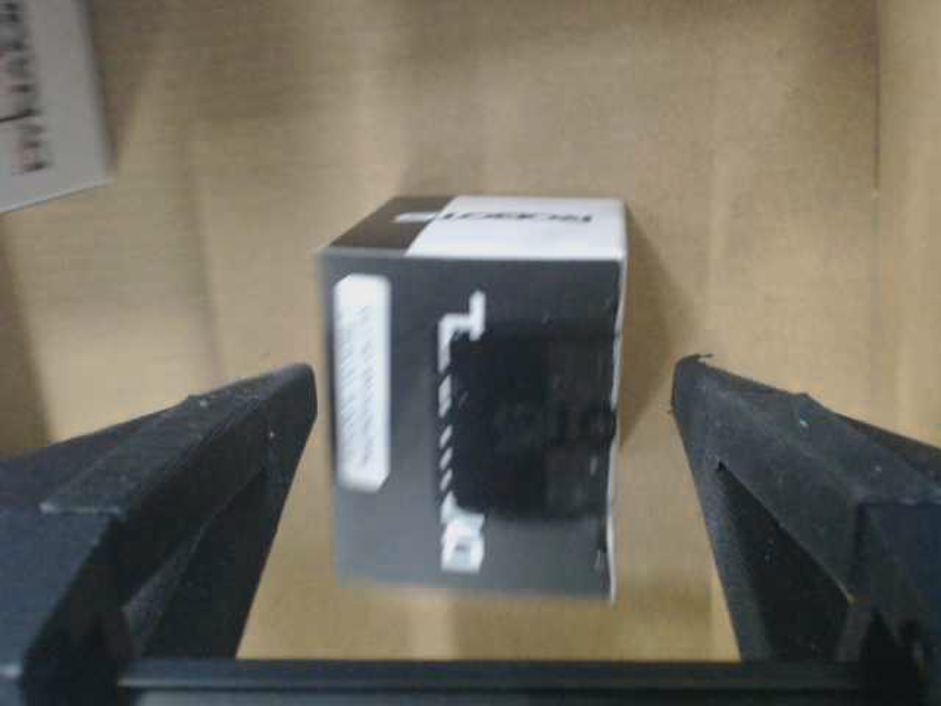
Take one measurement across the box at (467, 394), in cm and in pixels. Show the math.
Actual span ≈ 4.5 cm
Endpoints: (331, 391), (616, 398)
Span in the image = √((616 - 331)² + (398 - 391)²) = 285 px
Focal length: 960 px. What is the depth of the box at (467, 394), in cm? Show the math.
Depth = focal length · actual span / span in the image = 960 · 4.5 / 285 = 15.2 cm
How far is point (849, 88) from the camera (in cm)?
18.1
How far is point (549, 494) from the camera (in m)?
0.151
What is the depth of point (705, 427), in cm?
14.3
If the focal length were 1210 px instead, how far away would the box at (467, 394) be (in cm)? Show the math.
Depth = focal length · actual span / span in the image = 1210 · 4.5 / 285 = 19.1 cm
